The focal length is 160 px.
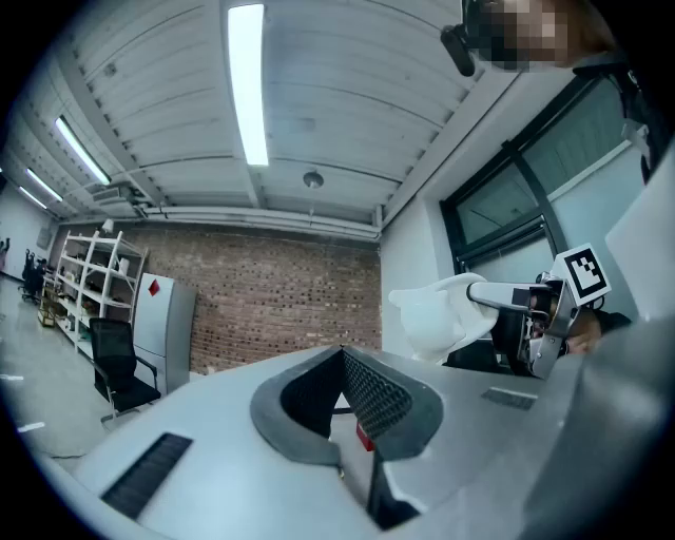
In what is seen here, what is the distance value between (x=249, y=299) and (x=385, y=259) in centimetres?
191.9

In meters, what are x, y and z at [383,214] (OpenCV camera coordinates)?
(0.635, -0.767, 2.148)

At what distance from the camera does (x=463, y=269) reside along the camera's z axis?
1269mm

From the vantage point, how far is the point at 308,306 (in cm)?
198.9

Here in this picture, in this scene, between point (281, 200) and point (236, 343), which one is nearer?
point (236, 343)

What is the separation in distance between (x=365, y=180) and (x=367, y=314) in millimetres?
1723

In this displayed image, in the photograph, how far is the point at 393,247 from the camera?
2.044 meters

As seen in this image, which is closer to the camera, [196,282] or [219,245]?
[196,282]

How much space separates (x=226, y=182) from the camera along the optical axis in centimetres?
166.1

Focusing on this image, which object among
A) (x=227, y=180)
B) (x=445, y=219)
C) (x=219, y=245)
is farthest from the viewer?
(x=219, y=245)

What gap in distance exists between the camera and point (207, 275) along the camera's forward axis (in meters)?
1.776

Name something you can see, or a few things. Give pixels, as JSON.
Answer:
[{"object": "dish", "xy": [435, 316]}]

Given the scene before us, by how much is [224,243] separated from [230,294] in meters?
0.750

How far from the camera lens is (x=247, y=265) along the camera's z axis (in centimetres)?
194.9

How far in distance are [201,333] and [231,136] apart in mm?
2249

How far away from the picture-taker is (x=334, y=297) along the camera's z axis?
6.877ft

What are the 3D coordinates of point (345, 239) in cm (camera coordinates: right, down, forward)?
(10.3, -43.6, 238.8)

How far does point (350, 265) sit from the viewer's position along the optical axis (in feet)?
7.488
